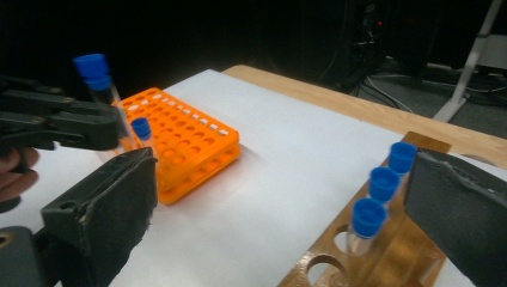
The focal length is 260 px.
Moving the blue cap near <368, 211> horizontally to reach the orange rack near <196, 141>: right or left?
Answer:
Left
Versus the blue cap near <368, 211>, is the orange rack near <196, 141> closer or farther in camera depth?
Answer:
Farther
To reach the blue cap near <368, 211> in this image, which way should the orange rack near <196, 141> go vertically?
Answer:
Down
Quick one: the blue cap near <368, 211> narrower than 4.1 centimetres?
Answer:
Yep
